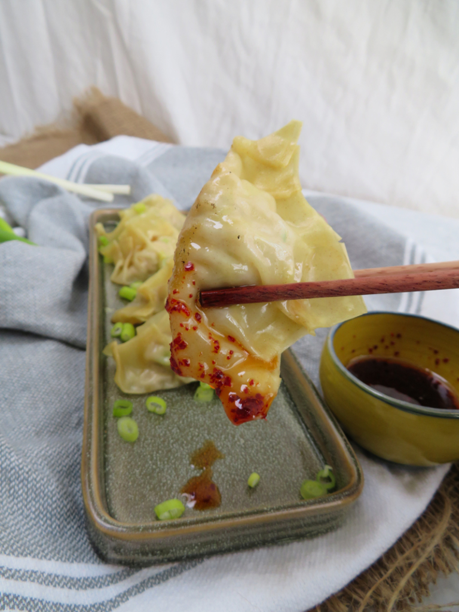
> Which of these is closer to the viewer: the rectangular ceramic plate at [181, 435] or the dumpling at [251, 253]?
The dumpling.
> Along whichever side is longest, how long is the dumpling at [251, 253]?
98 millimetres.
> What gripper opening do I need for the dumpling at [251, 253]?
62 millimetres.
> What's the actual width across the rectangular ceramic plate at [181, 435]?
108 millimetres.
